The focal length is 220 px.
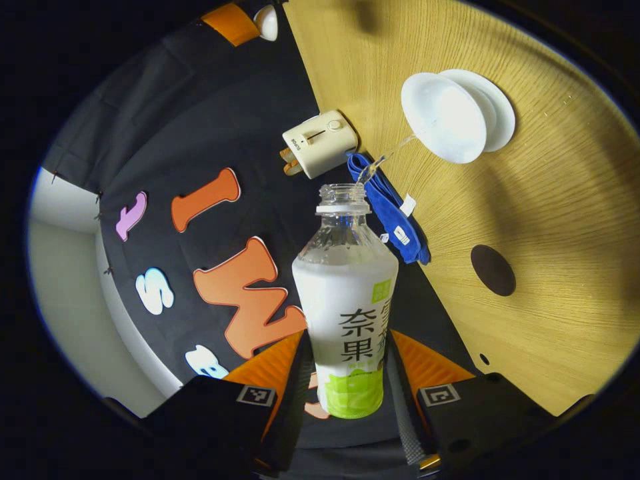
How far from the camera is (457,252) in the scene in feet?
1.021

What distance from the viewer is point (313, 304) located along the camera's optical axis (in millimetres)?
102

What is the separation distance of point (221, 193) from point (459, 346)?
3.300 feet

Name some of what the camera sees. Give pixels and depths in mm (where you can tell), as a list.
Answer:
- round dark coaster (493, 270): 225 mm
- white porcelain teacup (443, 120)
- folded blue cloth (389, 213): 488 mm
- light wooden worktop (573, 220)
- cream toaster (319, 143): 443 mm

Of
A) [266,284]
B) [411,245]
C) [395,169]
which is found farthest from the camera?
[266,284]

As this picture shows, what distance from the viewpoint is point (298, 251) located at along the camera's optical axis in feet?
2.046

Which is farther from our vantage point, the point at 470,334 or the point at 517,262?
the point at 470,334

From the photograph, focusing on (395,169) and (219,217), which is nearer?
(395,169)

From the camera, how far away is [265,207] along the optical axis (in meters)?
0.654

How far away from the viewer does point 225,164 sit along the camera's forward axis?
0.672 metres

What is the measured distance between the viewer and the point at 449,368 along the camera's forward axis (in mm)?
75

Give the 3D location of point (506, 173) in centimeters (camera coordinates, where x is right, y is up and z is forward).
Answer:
(16.4, 7.0, 12.7)

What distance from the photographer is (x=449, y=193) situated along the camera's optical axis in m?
0.248

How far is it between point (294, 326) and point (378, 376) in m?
0.520

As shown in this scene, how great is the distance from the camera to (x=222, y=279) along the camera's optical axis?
63.0cm

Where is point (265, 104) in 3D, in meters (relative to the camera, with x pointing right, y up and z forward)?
(-0.186, 0.475, 0.521)

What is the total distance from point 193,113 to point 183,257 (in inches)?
23.41

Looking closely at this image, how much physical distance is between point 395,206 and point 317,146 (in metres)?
0.236
